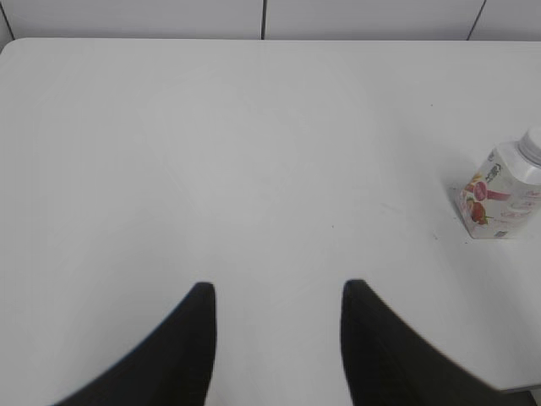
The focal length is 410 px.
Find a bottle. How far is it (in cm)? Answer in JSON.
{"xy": [499, 199], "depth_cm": 38.7}
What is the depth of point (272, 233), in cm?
41.5
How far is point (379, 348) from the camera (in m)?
0.085
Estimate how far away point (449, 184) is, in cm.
47.5
